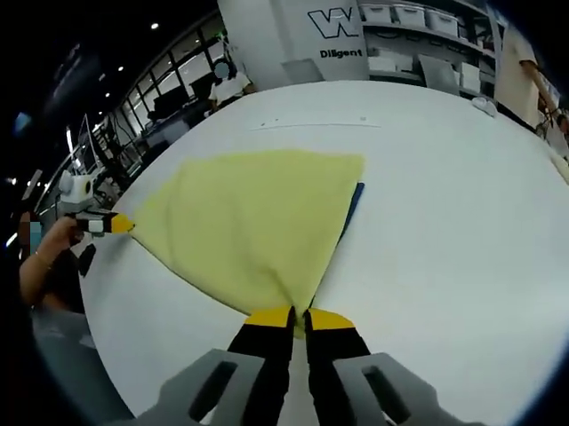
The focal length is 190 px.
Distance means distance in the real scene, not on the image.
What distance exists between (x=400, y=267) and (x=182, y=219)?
0.26 meters

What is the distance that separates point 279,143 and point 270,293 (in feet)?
0.88

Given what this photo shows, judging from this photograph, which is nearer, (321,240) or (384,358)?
(384,358)

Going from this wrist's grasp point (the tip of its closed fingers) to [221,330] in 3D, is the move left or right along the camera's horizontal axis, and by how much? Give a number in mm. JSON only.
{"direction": "left", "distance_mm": 72}

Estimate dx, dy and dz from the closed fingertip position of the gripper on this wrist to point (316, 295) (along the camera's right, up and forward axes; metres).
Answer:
(0.005, -0.001, 0.007)

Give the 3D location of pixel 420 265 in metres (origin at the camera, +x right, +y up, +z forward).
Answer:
(0.104, -0.036, 0.127)

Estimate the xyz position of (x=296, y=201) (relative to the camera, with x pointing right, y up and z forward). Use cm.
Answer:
(0.2, 2.1, 18.5)

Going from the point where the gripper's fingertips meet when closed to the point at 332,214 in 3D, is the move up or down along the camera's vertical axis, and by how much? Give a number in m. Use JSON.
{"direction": "up", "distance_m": 0.063}

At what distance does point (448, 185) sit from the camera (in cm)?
17.1

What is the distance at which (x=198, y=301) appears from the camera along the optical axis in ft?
0.49

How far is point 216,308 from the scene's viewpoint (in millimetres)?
143

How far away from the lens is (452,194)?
0.16 m

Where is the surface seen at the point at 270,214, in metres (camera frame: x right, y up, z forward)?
(-0.023, 0.008, 0.180)

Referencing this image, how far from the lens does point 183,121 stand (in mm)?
1558

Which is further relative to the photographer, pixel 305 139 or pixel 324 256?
pixel 305 139

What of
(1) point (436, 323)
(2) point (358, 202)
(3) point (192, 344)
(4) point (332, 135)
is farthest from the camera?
(4) point (332, 135)

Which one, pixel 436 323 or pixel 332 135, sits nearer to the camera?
pixel 436 323

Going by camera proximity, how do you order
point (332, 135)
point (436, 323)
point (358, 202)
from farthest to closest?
point (332, 135) → point (358, 202) → point (436, 323)

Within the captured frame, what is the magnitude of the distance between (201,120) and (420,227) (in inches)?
90.46

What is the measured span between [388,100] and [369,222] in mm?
459

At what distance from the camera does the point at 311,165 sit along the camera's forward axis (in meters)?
0.23

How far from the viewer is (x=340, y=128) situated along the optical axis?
0.31 metres

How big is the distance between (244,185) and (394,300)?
211 mm

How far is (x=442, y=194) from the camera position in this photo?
16.5 cm

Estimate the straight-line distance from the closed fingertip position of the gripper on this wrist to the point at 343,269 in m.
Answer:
0.04

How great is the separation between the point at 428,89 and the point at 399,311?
0.93 metres

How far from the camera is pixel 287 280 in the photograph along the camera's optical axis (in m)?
0.13
